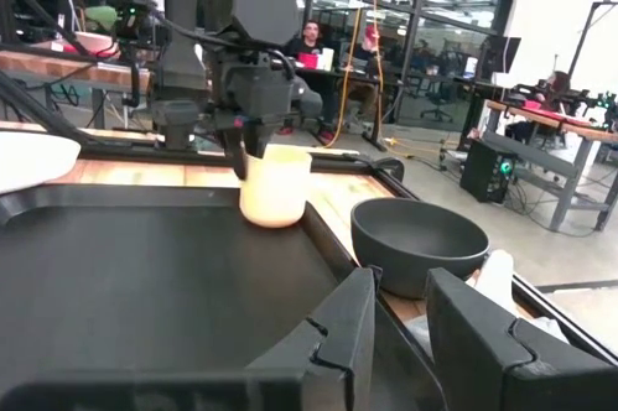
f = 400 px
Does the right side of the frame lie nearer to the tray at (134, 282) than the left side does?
no
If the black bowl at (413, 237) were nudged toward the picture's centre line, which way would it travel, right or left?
left
